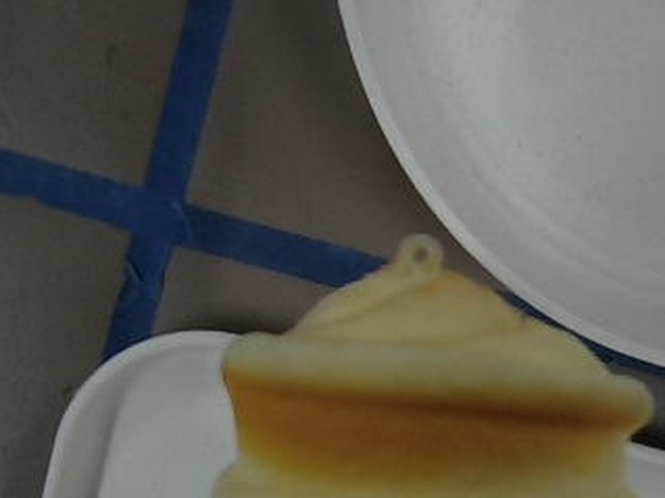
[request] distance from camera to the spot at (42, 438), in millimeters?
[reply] About 231 millimeters.
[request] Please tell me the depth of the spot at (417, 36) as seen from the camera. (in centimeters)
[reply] About 22.1 centimeters.
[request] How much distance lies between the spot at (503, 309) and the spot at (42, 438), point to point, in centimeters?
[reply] About 12.6 centimeters.
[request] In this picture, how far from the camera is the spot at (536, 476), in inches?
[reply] About 5.3 inches.
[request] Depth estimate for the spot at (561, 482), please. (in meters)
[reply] About 0.135 meters.
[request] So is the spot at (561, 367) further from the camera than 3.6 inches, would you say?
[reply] Yep.
